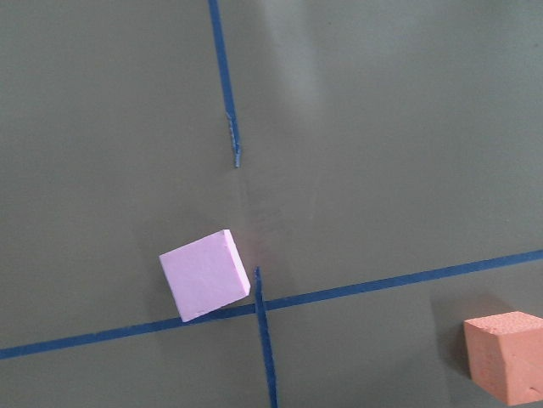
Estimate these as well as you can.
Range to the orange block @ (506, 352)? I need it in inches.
13.7 in.
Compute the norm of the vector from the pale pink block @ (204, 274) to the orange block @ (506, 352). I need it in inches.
10.9 in.
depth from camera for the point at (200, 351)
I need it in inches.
15.7 in.
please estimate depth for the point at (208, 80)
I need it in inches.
16.5 in.
